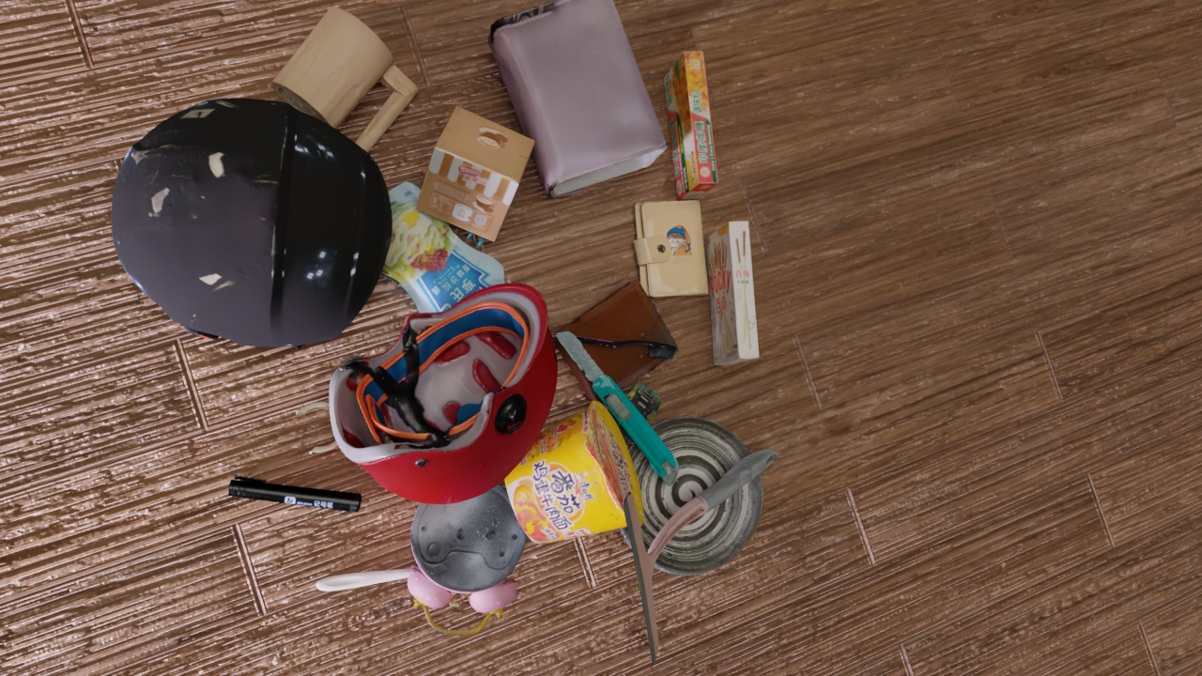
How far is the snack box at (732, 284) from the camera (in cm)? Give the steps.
Endpoints: (727, 223), (737, 364)
Real size ≈ 16.3 cm
Size in the image = sqrt((737 - 727)^2 + (364 - 223)^2) = 141 px
Focal length ≈ 860 px
Distance = focal length * real size / size in the image = 860 * 16.3 / 141 = 99.4 cm
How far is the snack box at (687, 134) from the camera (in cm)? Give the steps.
Endpoints: (683, 52), (699, 196)
Real size ≈ 17.1 cm
Size in the image = sqrt((699 - 683)^2 + (196 - 52)^2) = 145 px
Distance = focal length * real size / size in the image = 860 * 17.1 / 145 = 101.4 cm
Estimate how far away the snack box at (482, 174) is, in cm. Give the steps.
Endpoints: (496, 122), (451, 224)
Real size ≈ 12.0 cm
Size in the image = sqrt((496 - 451)^2 + (224 - 122)^2) = 111 px
Distance = focal length * real size / size in the image = 860 * 12.0 / 111 = 93.0 cm
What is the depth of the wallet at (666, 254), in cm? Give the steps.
Endpoints: (671, 200), (671, 297)
Real size ≈ 11.4 cm
Size in the image = 297 - 200 = 97 px
Distance = focal length * real size / size in the image = 860 * 11.4 / 97 = 101.1 cm
